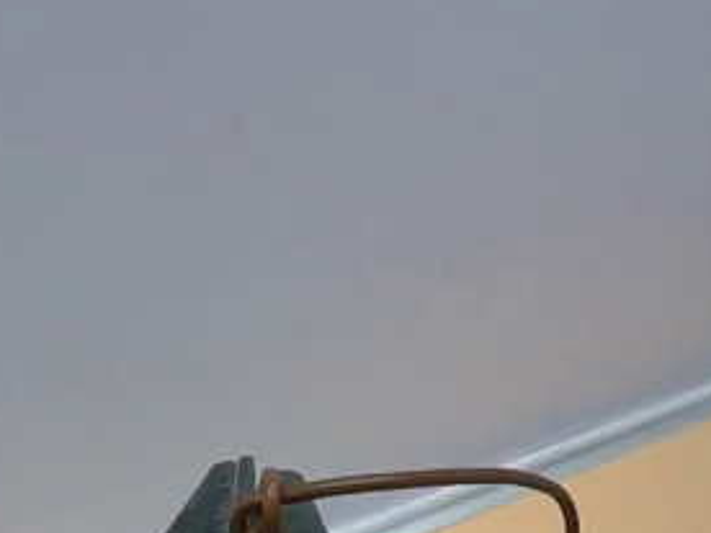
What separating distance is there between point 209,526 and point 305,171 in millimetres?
406

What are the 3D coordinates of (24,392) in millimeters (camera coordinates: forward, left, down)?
(501, 169, 64)

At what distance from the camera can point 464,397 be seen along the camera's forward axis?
2.253 feet

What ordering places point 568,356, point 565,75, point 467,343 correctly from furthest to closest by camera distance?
point 568,356 > point 467,343 > point 565,75

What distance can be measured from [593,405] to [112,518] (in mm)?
379

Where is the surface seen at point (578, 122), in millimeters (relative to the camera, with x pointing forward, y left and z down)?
(583, -124, -79)

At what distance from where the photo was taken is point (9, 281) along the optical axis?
460 mm

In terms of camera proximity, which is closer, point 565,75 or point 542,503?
point 565,75

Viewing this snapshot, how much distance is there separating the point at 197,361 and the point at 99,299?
7.8 cm

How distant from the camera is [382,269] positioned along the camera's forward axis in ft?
1.89

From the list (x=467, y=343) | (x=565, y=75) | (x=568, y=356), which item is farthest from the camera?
(x=568, y=356)

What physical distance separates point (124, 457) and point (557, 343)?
30.9 cm

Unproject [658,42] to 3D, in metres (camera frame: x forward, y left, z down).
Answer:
(0.577, -0.165, -0.121)

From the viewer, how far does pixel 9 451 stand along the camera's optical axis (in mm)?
519

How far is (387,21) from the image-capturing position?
48.1 cm

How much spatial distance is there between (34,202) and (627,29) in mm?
324

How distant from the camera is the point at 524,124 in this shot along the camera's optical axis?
0.56 metres

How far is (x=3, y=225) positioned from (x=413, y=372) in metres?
0.29

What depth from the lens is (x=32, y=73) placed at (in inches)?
16.17

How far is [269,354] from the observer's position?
1.873ft

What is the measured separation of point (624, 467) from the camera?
2.467ft

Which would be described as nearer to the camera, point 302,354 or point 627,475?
point 302,354

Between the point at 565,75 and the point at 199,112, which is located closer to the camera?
the point at 199,112
